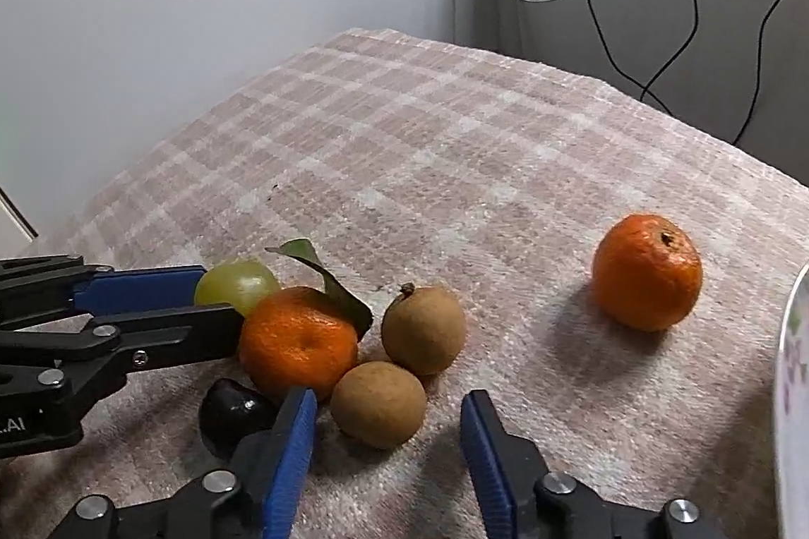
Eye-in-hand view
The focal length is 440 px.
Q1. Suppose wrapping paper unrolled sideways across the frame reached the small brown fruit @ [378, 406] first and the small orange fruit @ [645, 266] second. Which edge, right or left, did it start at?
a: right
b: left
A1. b

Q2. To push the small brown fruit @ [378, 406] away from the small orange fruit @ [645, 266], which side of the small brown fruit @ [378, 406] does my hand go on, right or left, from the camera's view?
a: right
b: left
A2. a

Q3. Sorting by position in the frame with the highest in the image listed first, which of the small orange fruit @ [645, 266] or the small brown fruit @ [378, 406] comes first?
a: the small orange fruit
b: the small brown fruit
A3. a

